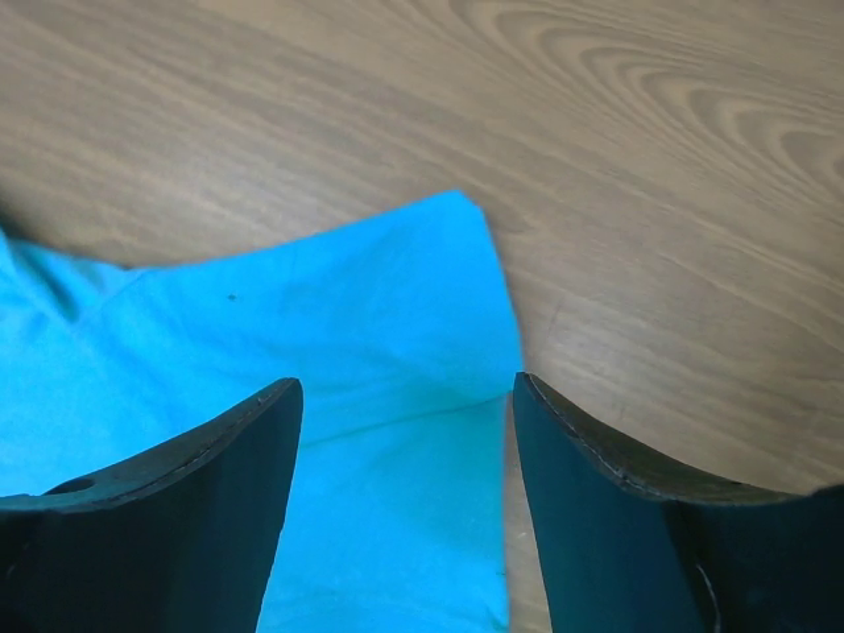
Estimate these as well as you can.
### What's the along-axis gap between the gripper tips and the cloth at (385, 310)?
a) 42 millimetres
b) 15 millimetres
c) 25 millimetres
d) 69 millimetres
d)

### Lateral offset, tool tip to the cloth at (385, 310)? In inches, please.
0.4 inches left

